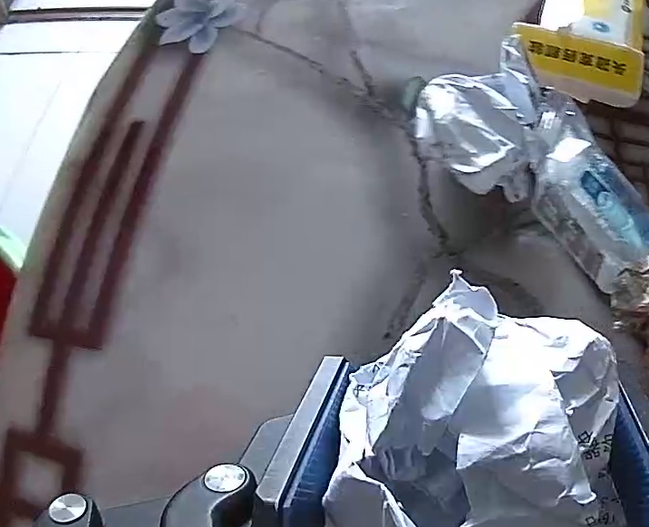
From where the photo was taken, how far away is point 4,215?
113.9 centimetres

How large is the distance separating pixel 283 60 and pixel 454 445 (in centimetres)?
27.7

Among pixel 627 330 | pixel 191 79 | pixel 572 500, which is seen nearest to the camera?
pixel 572 500

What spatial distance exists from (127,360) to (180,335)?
27 millimetres

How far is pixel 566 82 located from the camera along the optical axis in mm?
258

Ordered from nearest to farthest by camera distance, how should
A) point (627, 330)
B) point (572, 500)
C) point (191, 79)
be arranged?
point (572, 500) < point (627, 330) < point (191, 79)

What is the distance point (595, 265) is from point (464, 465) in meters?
0.19

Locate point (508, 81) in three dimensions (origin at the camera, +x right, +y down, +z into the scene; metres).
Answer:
(0.085, -0.086, 0.242)

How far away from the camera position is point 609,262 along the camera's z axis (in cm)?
21.1

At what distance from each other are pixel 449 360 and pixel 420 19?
0.997 feet

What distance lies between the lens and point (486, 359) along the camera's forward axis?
74 mm

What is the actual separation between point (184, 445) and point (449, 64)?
0.814 ft

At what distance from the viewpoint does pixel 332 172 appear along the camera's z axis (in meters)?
0.27

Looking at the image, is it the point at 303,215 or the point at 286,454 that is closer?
the point at 286,454

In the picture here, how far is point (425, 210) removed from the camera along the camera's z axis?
26.0 cm

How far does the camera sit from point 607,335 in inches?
9.03

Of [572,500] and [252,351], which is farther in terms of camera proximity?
[252,351]

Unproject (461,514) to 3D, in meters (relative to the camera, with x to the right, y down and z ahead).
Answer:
(0.018, 0.037, 0.073)

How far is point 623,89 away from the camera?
0.25 m

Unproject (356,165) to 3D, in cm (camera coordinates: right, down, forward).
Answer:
(1.5, -4.8, 27.3)

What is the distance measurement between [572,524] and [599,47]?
0.858 ft

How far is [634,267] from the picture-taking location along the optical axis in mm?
198

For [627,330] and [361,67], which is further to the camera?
[361,67]
